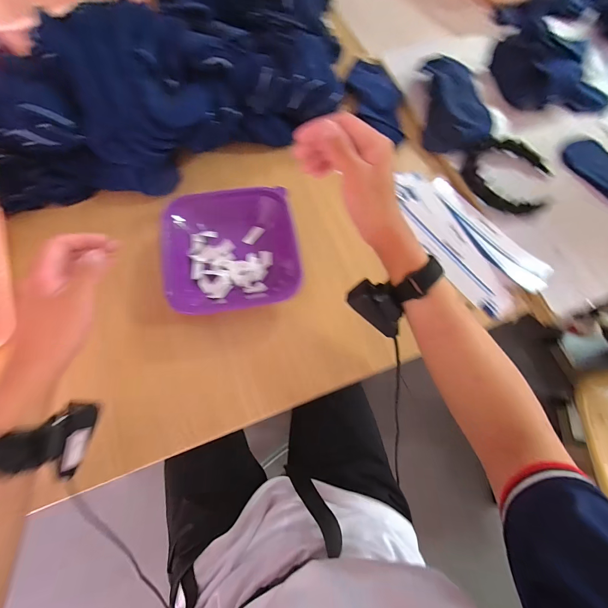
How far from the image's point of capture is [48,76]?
0.396 meters

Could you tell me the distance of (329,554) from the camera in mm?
382

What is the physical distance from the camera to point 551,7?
25.46 inches

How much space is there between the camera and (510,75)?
1.895ft

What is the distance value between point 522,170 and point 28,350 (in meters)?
0.735

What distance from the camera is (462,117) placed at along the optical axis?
0.526 meters

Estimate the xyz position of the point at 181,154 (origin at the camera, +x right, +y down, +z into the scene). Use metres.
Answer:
(-0.184, -0.224, 0.461)

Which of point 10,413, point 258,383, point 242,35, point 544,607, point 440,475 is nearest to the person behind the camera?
point 544,607

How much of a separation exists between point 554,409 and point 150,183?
1.389 metres

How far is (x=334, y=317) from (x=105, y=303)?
0.306 m

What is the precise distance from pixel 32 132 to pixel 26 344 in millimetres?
296

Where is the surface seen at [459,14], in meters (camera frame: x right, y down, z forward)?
(0.355, -0.660, 0.698)

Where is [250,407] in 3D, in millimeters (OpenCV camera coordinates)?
(-68, 133, 391)

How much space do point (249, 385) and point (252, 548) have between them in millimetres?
256

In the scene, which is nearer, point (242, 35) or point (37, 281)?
point (37, 281)

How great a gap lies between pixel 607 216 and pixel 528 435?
1.494 ft

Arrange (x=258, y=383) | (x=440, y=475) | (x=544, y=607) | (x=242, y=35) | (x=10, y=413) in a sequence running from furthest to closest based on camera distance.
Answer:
(x=440, y=475), (x=242, y=35), (x=258, y=383), (x=10, y=413), (x=544, y=607)

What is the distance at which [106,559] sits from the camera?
44.0 centimetres

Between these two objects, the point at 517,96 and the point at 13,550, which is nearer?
the point at 13,550

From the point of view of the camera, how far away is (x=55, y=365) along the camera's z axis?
0.919 feet

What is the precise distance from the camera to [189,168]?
0.483 meters

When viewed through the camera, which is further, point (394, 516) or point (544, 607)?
point (394, 516)

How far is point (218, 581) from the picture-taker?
1.392ft
